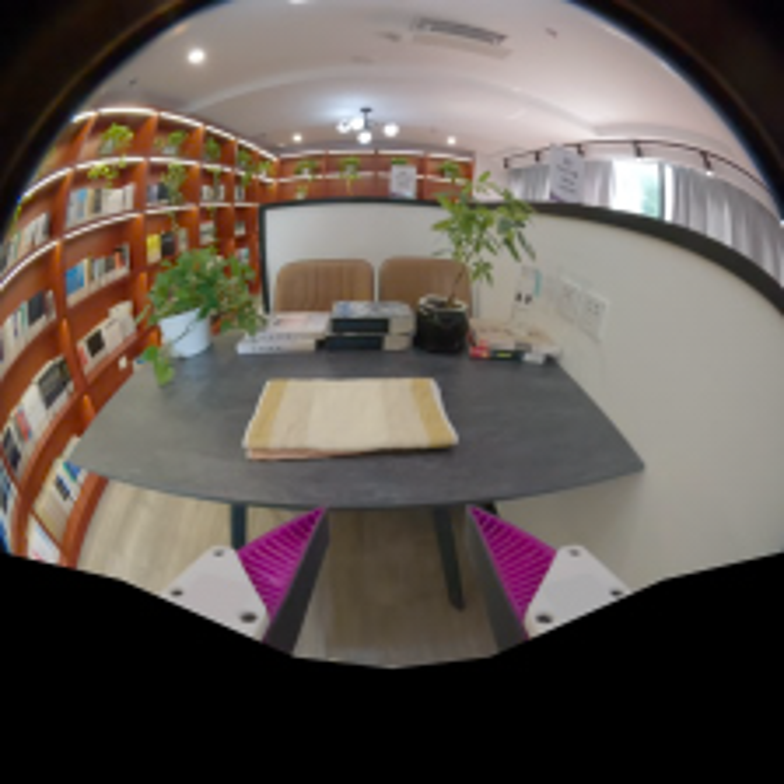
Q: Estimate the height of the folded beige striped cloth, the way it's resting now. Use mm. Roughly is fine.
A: I'd say 21 mm.
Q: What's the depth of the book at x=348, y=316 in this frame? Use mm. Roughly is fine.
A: The book at x=348, y=316 sits about 720 mm away.
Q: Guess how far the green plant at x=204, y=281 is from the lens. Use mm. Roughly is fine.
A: Roughly 626 mm from the viewpoint.
